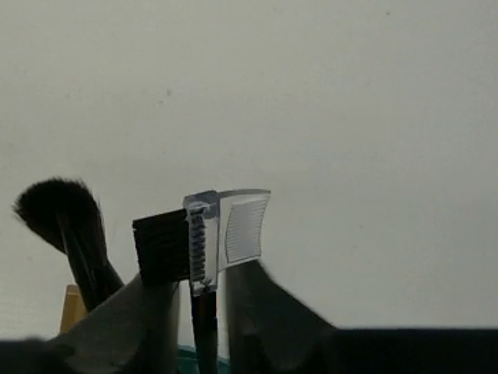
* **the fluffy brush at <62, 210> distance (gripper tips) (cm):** 5.3
